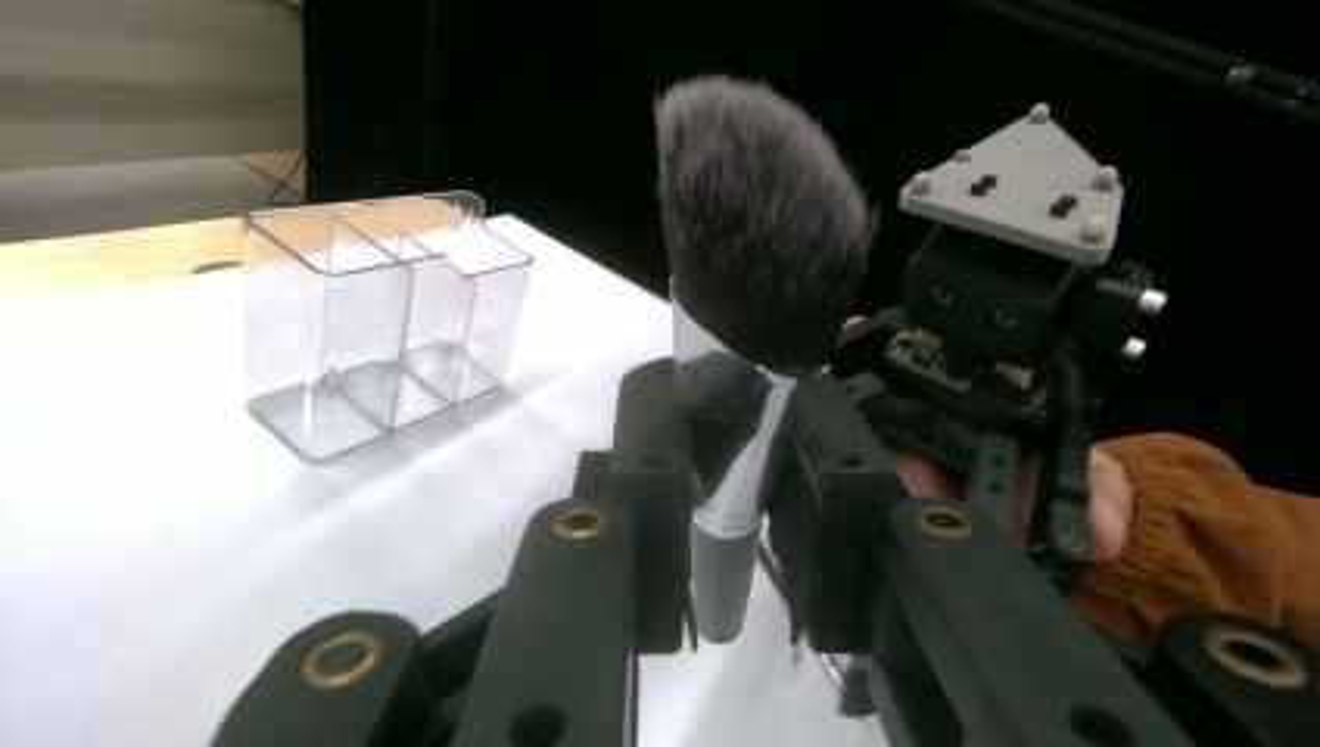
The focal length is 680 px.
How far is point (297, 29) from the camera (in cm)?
146.7
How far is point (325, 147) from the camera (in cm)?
127.8
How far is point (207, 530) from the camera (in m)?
0.267
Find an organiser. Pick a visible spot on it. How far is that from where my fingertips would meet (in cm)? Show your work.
Where the fingertips would meet: pixel (718, 419), depth ≈ 11.4 cm
Organiser: pixel (387, 284), depth ≈ 28.8 cm
Forward = object depth - fingertip depth = 28.8 - 11.4 = 17.4 cm
Right of the fingertips ≈ -12.6 cm
Down from the fingertips ≈ -4.6 cm
Total distance = sqrt(forward^2 + right^2 + down^2) = sqrt(17.4^2 + (-12.6)^2 + (-4.6)^2) = 22.0 cm
